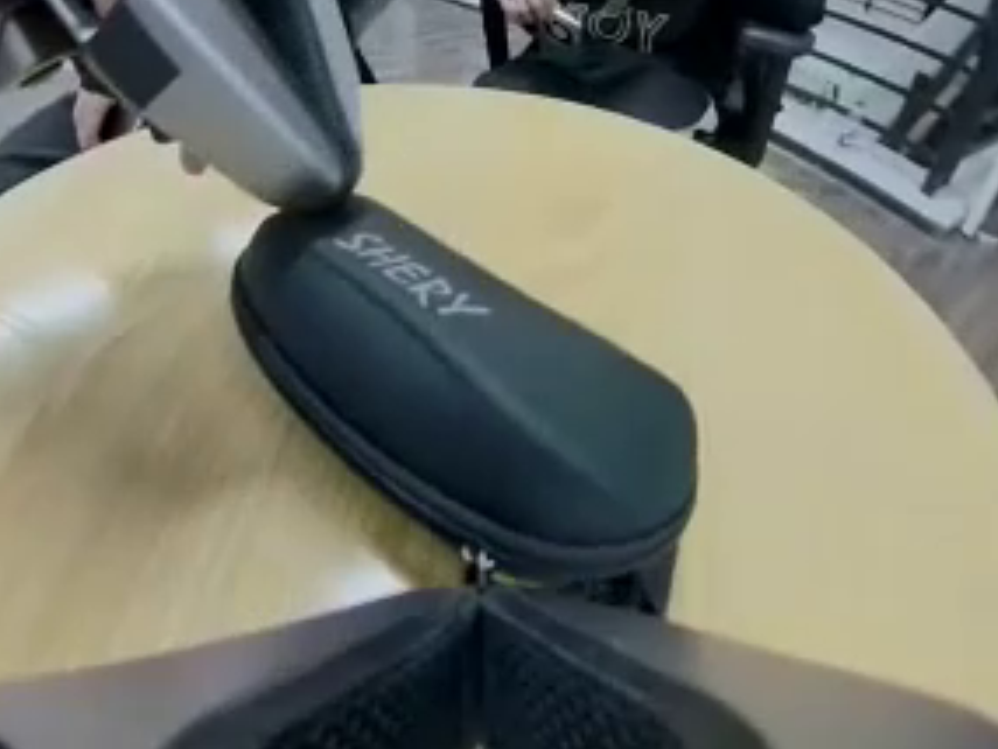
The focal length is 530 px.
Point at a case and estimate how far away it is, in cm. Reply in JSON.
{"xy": [463, 365], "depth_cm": 12.6}
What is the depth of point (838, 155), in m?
1.85
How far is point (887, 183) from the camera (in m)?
1.71
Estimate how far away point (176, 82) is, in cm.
11.2
